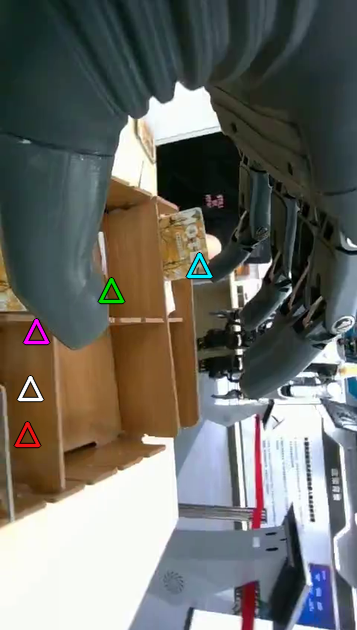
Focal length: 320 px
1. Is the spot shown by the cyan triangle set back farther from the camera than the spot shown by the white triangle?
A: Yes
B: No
A
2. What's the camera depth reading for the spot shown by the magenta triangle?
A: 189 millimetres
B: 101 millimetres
A
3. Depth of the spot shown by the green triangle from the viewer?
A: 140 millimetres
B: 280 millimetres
B
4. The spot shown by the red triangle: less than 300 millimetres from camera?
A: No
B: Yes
B
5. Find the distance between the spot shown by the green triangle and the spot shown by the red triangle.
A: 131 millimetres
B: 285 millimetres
A
